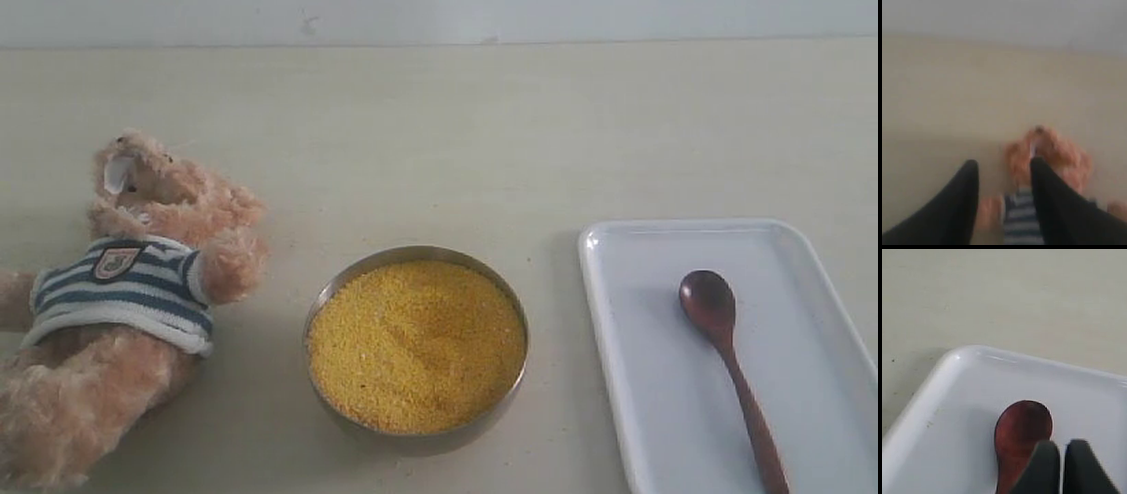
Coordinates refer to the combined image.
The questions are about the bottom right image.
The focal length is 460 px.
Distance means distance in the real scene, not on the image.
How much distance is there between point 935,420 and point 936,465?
0.045 metres

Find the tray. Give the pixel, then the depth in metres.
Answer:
(958, 454), 0.354 metres

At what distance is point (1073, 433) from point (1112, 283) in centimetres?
27.9

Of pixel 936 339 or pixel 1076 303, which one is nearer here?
pixel 936 339

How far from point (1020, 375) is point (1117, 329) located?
0.140m

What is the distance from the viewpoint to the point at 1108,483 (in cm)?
9.3

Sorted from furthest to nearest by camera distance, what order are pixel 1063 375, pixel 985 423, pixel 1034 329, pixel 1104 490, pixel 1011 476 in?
pixel 1034 329
pixel 1063 375
pixel 985 423
pixel 1011 476
pixel 1104 490

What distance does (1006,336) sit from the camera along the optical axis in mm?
479

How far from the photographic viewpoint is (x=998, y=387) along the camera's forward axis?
414 mm

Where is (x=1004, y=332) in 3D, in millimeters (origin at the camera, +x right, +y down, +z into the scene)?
(0, -41, 483)

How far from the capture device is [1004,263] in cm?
60.9

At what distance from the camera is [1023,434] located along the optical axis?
34.7 centimetres

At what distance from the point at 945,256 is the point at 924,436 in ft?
1.034

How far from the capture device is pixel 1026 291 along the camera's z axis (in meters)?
0.555

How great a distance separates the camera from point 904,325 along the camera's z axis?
1.587 ft

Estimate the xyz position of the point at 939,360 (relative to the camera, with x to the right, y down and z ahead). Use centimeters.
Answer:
(-6.0, -1.1, 44.1)

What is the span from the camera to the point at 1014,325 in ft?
1.619

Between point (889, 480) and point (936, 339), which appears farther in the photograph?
point (936, 339)
